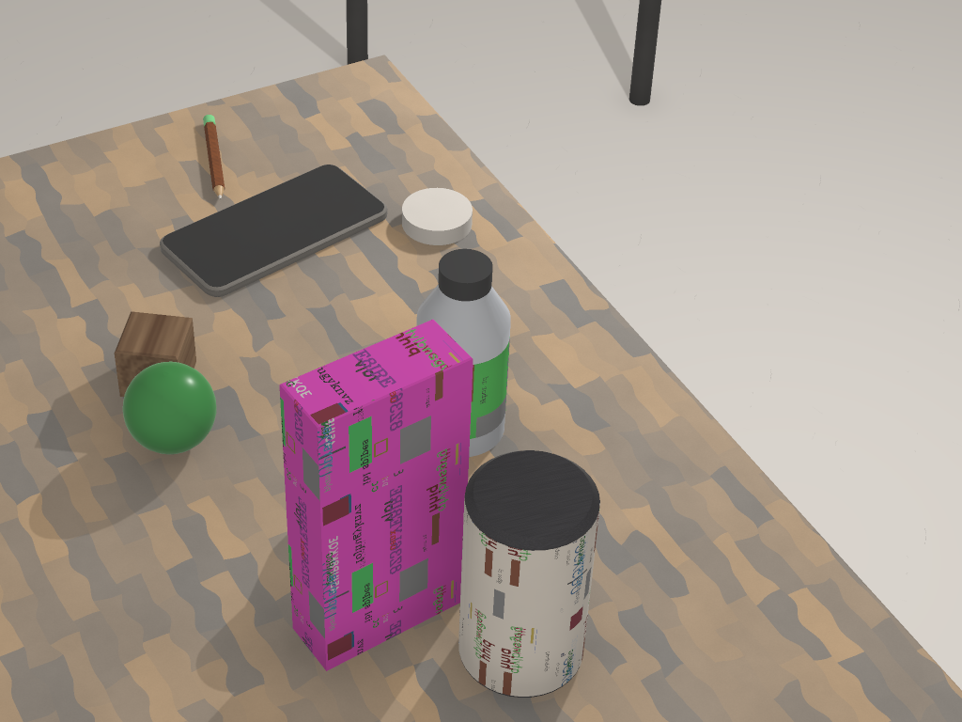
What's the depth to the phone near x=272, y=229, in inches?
47.8 inches
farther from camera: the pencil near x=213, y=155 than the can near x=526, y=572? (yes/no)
yes
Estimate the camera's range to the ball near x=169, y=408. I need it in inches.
40.7 inches
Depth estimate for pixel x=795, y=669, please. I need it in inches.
38.1 inches
